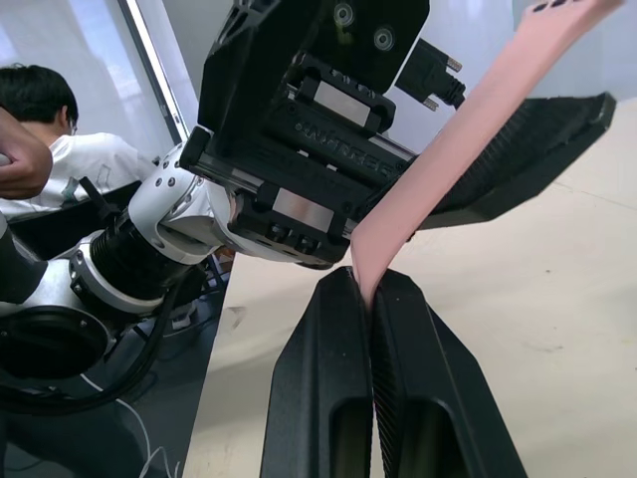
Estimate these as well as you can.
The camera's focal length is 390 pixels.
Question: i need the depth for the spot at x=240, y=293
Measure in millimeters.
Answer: approximately 397 millimeters

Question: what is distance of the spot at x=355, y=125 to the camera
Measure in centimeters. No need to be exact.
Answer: approximately 12 centimeters

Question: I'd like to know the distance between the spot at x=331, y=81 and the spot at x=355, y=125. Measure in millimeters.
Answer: approximately 15 millimeters

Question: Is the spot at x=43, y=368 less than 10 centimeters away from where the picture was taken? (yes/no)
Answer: no

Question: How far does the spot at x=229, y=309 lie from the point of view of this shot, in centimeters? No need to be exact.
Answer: approximately 37 centimeters

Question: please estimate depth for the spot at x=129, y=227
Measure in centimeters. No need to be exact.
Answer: approximately 24 centimeters

